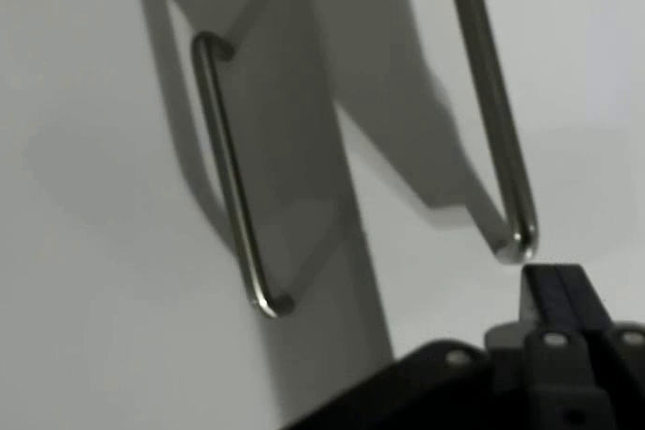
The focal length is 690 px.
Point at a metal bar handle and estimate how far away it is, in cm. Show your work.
Position in the image: (213, 50)
Edges: (207, 32), (274, 318)
Apparent size = sqrt((274 - 207)^2 + (318 - 32)^2) = 294 px
Physical size: about 11.2 cm
Distance = focal length * physical size / apparent size = 690 * 11.2 / 294 = 26.3 cm
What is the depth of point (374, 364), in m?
0.27
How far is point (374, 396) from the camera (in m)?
0.11
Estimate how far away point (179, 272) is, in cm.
27.4
